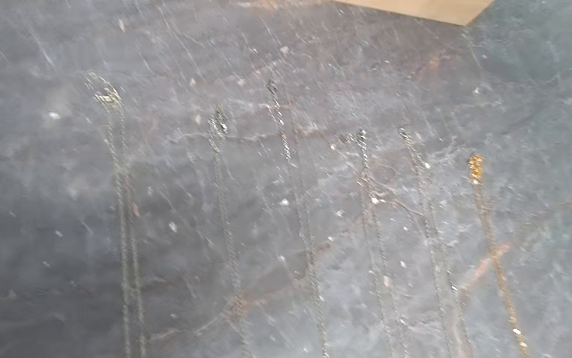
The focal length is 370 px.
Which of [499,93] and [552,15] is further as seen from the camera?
[552,15]

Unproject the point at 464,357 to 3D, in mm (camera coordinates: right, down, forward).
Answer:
(129, 120, 254)

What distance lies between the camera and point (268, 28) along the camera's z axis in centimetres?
28.3

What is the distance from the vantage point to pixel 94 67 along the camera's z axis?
0.23 meters

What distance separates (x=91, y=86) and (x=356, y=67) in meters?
0.20

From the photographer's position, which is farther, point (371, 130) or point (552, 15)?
point (552, 15)

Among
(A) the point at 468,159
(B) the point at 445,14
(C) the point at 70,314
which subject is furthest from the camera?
(B) the point at 445,14

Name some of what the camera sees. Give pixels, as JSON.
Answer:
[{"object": "gold necklace", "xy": [501, 280]}]

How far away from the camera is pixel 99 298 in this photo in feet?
0.62

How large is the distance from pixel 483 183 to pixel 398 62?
0.13 m

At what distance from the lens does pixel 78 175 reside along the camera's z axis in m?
0.20

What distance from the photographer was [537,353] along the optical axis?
0.28 m

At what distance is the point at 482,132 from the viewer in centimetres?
33.6

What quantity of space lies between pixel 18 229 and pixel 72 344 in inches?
2.35

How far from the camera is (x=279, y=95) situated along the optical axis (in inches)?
10.52

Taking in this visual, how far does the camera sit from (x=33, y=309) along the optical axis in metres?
0.18

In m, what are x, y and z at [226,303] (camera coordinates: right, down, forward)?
(-0.033, 0.067, 0.210)

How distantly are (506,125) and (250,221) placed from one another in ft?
0.91
